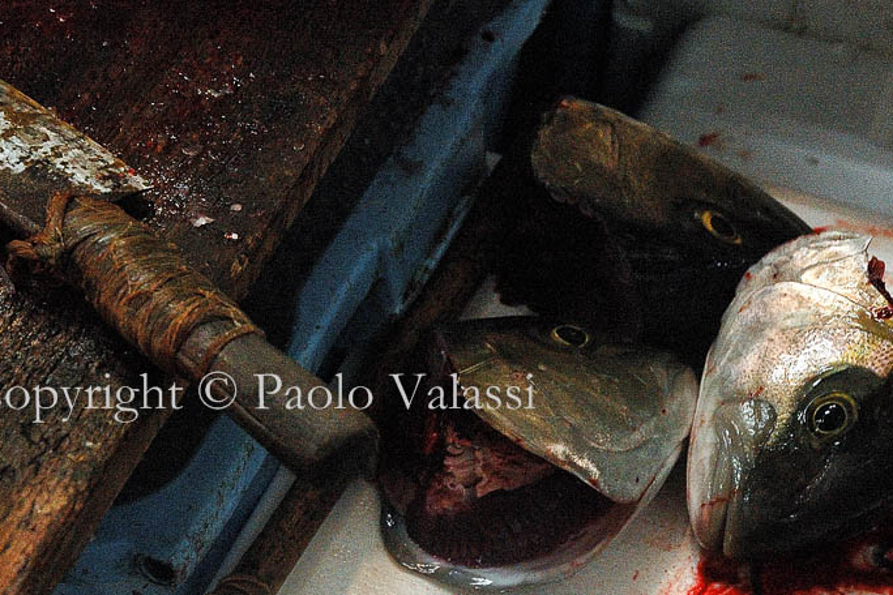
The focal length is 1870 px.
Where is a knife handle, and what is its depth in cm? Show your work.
Location: (203, 337)
Edges: (48, 209), (368, 471)
Apparent size = sqrt((368 - 48)^2 + (471 - 209)^2) = 414 px
True size ≈ 13.2 cm
Depth = focal length * true size / apparent size = 1870 * 13.2 / 414 = 59.6 cm
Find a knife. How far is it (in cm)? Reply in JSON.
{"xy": [54, 204], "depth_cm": 62.2}
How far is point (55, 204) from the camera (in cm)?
62.2
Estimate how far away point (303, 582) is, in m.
0.764
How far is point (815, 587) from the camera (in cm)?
74.3
